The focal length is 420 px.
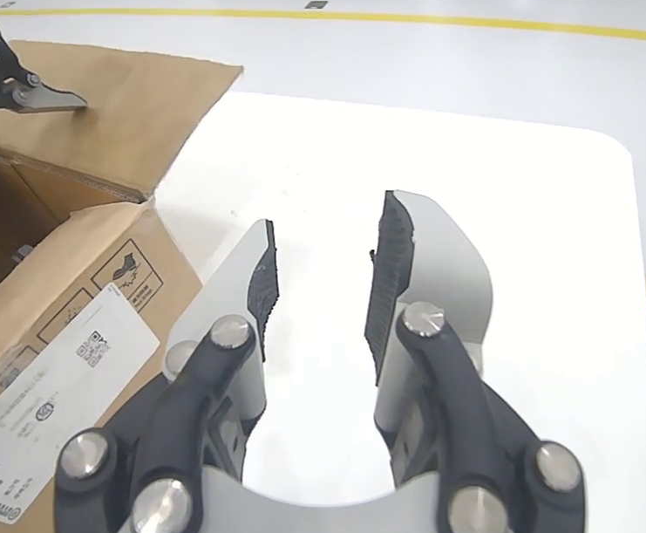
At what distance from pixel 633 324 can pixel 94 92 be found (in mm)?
468

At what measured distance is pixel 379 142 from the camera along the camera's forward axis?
509mm

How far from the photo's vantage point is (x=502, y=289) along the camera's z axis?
1.216 feet

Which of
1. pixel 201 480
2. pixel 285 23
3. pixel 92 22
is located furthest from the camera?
pixel 92 22

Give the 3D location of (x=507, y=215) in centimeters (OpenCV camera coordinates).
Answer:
(18.5, -4.9, 41.7)

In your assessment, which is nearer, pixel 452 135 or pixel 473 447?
pixel 473 447

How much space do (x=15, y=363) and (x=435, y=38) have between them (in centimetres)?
206.7

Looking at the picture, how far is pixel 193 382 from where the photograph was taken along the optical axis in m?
0.078

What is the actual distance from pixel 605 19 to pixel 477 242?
6.901 feet

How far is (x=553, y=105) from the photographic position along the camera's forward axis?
4.726 feet

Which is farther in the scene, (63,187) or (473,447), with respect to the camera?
(63,187)

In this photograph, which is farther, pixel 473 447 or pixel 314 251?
pixel 314 251

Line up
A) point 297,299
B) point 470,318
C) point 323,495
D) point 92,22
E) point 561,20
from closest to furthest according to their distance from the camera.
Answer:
1. point 470,318
2. point 323,495
3. point 297,299
4. point 561,20
5. point 92,22

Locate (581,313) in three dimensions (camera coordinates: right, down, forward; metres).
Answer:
(0.215, 0.041, 0.347)

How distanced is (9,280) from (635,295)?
476 millimetres

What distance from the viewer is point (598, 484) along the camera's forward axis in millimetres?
276

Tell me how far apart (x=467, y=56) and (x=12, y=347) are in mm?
1931

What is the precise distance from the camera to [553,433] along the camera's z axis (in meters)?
0.298

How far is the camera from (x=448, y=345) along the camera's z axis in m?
0.083

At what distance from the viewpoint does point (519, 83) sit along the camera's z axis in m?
1.550

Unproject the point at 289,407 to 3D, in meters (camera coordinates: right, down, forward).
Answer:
(-0.030, 0.112, 0.336)

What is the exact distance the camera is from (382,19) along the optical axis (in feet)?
6.581

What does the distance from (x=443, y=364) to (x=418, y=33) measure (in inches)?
84.72
